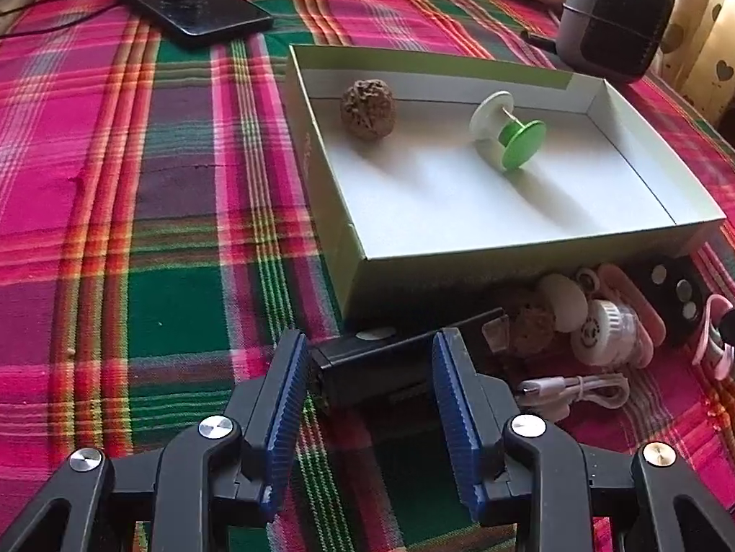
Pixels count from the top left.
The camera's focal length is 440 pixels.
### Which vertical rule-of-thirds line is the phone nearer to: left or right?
left

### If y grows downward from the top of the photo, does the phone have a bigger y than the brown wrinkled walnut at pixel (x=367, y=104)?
no

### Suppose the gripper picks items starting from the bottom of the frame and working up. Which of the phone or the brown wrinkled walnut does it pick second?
the phone

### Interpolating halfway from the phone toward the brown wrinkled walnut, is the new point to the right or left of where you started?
right

